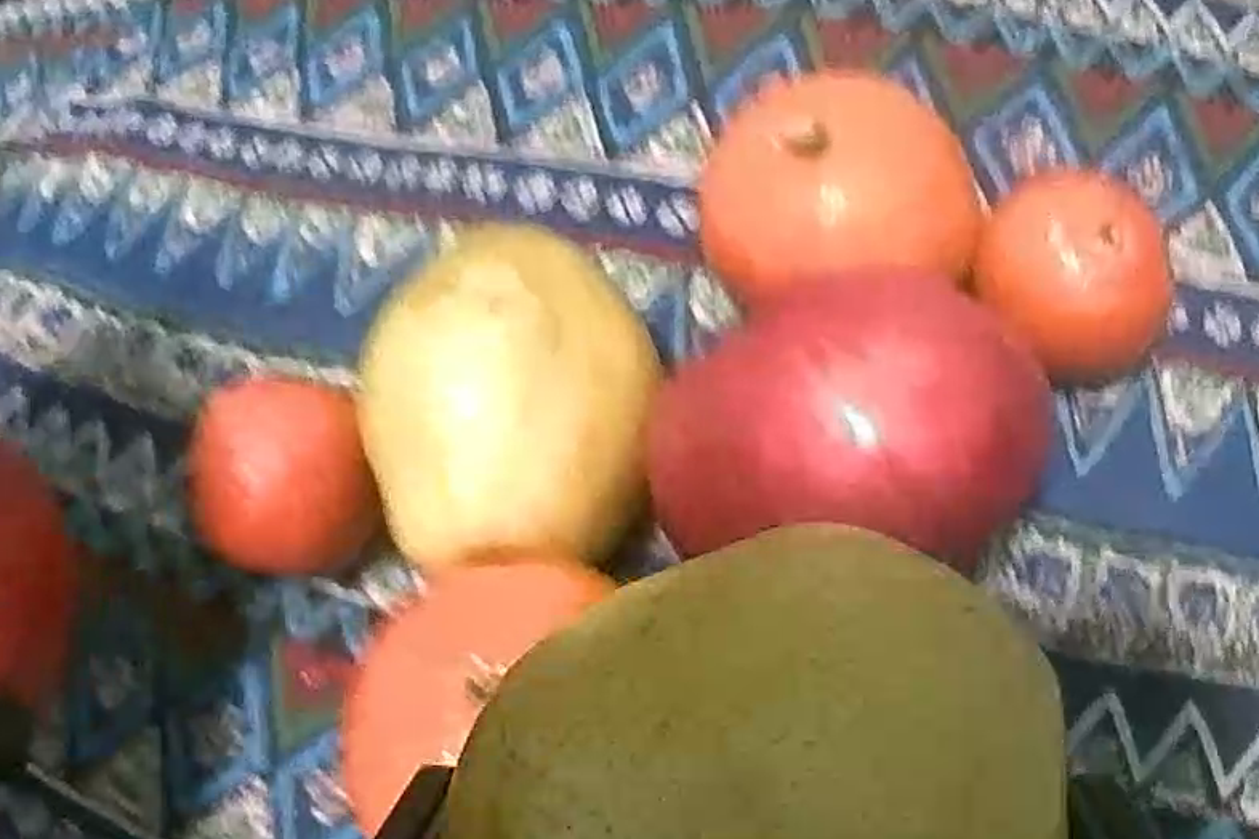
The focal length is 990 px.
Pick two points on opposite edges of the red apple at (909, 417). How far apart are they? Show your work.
Real size ≈ 7.0 cm
Opposite edges: (656, 404), (1051, 425)
Size in pixels = √((1051 − 656)² + (425 − 404)²) = 396 px
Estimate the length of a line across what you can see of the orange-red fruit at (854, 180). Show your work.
Real size ≈ 5.8 cm
Opposite edges: (699, 199), (968, 167)
Size in pixels = √((968 − 699)² + (199 − 167)²) = 271 px
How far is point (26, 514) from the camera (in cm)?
14.0
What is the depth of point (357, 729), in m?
0.15
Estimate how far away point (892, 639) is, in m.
0.09
